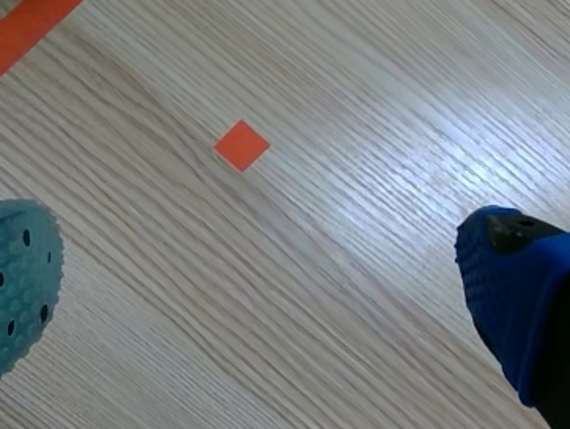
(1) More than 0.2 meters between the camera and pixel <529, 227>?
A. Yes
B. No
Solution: B
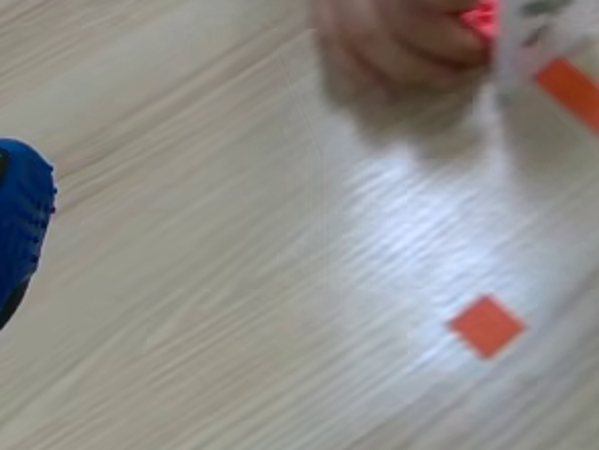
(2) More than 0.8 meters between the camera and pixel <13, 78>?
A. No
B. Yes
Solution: A
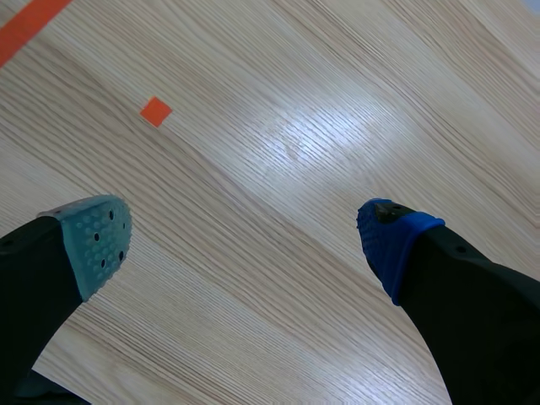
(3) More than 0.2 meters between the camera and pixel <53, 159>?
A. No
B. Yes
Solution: B
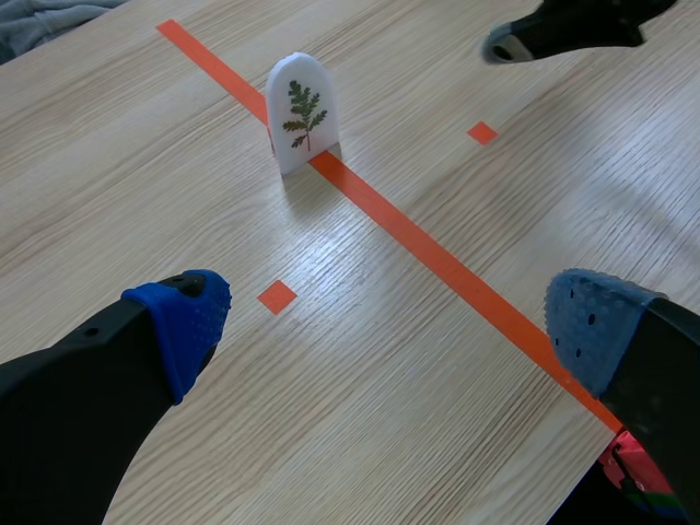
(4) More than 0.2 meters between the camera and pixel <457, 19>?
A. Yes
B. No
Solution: A
